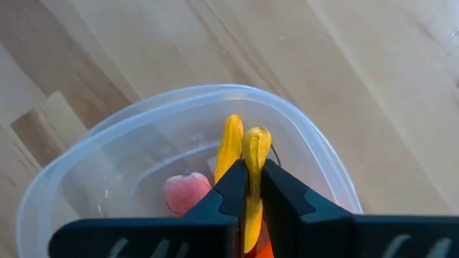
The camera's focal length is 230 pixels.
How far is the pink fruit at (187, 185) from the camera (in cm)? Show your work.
Physical size ~ 2.8 cm
Edges: (167, 204), (200, 174)
Size in pixels = sqrt((200 - 167)**2 + (204 - 174)**2) = 45 px
Depth = focal length * physical size / size in pixels = 230 * 2.8 / 45 = 14.3 cm
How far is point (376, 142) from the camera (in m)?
0.17
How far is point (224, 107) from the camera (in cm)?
16.1
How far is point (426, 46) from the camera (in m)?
0.17
